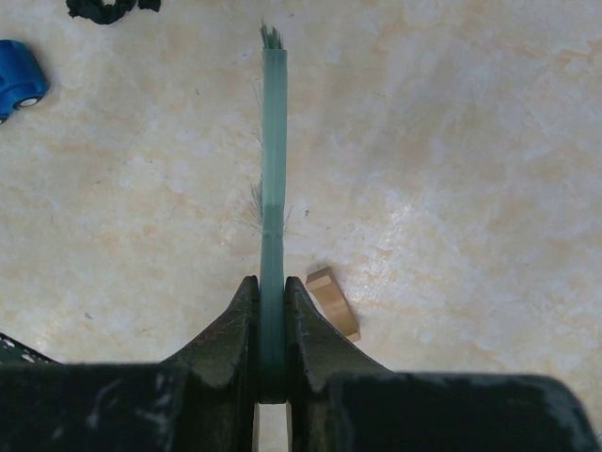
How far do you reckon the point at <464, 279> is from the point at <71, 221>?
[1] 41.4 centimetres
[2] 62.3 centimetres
[1]
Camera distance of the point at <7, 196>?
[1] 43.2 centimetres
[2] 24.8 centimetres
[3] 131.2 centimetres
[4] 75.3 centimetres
[1]
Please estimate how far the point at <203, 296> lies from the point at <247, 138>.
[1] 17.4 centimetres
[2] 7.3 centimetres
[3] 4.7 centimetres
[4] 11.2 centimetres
[1]
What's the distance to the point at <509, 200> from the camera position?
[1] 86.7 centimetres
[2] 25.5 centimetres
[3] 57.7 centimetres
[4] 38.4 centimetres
[4]
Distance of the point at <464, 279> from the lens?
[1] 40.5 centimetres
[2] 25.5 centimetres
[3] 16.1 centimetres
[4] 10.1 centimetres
[1]
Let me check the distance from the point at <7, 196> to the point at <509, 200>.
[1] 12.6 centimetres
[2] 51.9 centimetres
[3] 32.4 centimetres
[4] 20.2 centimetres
[2]
